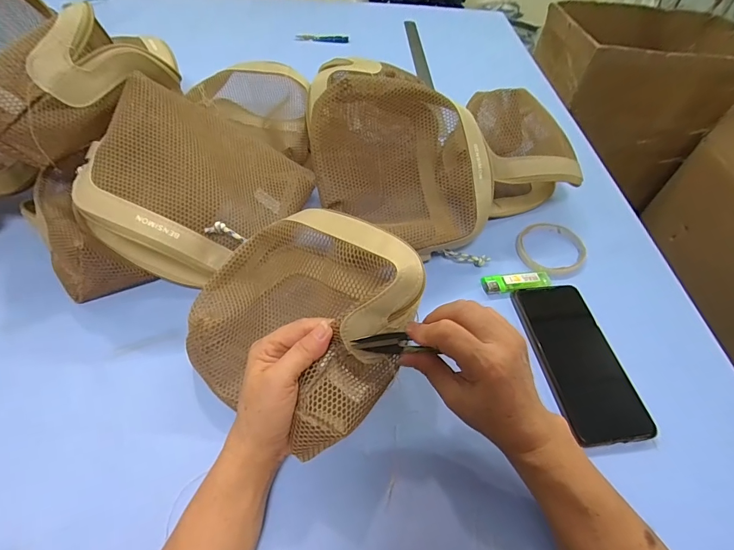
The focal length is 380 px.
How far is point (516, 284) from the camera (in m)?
0.441
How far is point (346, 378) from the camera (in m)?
0.290
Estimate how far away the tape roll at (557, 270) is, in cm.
48.6
